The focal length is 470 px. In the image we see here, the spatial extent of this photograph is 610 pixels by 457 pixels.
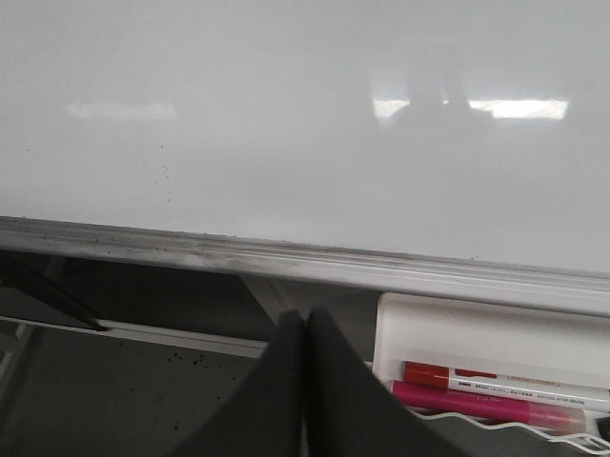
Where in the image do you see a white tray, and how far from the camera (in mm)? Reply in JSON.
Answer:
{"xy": [476, 333], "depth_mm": 348}

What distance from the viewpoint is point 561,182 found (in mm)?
193

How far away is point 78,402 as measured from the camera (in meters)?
1.075

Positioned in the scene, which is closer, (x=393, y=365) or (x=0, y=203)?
(x=0, y=203)

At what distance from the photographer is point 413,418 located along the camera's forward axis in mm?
69

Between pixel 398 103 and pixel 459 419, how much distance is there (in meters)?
0.255

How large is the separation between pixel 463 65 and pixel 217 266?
150mm

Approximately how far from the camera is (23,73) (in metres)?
0.238

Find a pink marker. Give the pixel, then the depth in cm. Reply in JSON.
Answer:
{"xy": [486, 407], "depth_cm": 33.0}

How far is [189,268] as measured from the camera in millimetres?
249

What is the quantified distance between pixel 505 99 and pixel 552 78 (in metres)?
0.018

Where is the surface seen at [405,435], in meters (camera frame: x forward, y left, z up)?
(0.065, -0.013, -0.030)

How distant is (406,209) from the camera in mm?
213

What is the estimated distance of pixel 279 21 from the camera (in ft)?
0.648

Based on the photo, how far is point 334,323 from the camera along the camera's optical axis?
0.104 meters

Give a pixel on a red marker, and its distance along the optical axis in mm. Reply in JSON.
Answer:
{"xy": [496, 380], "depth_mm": 335}

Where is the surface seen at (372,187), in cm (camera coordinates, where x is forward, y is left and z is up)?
(21.3, -2.9, 1.4)

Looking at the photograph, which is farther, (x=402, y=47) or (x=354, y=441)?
(x=402, y=47)

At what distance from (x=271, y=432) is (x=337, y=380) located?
0.061ft

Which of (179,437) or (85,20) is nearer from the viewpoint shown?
(85,20)

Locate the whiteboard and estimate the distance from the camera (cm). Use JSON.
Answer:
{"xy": [285, 113], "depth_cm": 21.1}
